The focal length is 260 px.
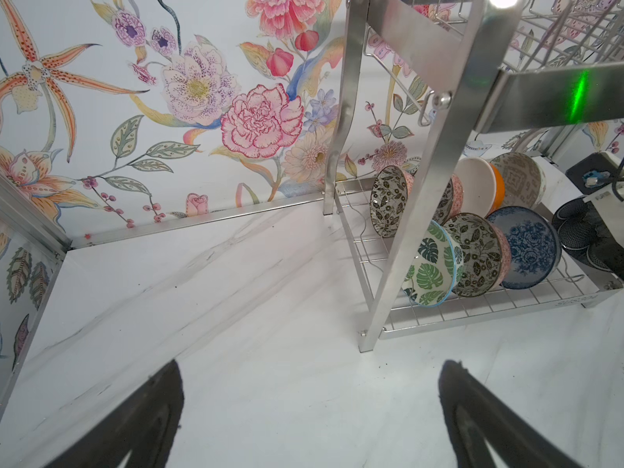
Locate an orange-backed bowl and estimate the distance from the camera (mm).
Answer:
[479, 186], 442 mm

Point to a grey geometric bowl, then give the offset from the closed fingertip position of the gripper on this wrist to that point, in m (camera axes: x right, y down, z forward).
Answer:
(516, 178), offset (0.374, -0.144, 0.381)

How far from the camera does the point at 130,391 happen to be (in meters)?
0.359

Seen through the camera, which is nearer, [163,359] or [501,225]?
[163,359]

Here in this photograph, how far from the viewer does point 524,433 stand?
64mm

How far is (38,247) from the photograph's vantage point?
49.7cm

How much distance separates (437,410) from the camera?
1.139 feet

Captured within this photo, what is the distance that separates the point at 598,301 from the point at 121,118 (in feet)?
2.631

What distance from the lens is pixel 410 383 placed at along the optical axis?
36.5 cm

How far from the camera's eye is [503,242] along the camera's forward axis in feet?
1.119

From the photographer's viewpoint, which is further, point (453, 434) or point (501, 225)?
point (501, 225)

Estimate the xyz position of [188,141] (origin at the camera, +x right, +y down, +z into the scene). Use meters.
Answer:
(-0.222, -0.156, 0.468)

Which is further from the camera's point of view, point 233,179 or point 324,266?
point 233,179

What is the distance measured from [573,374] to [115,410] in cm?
53.5

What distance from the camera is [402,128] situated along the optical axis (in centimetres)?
57.6

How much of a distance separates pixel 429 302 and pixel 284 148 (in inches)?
14.64

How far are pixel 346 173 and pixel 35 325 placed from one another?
0.611 meters

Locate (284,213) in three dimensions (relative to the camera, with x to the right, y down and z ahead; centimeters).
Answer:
(-5.8, -4.0, 55.3)

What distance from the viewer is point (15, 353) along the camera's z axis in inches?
16.94
